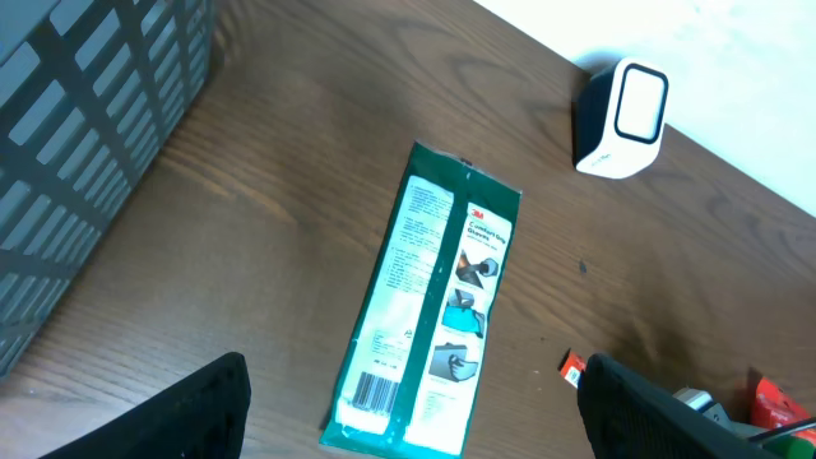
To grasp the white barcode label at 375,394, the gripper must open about 3.4 cm.
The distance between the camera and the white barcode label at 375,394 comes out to 36.6 cm.
